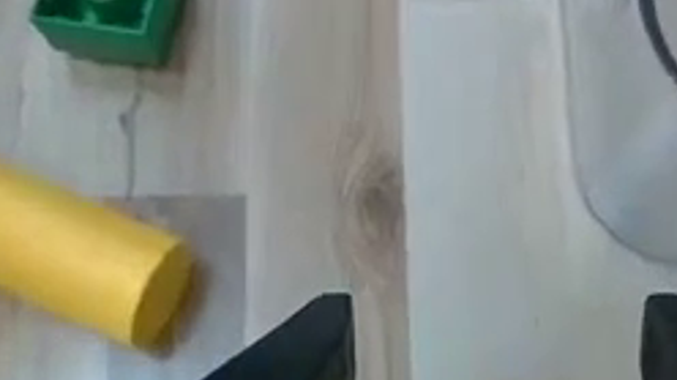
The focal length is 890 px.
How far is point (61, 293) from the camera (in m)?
0.217
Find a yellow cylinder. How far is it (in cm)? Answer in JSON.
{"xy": [50, 247], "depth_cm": 21.5}
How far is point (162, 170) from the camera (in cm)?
25.2
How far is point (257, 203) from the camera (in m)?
0.250
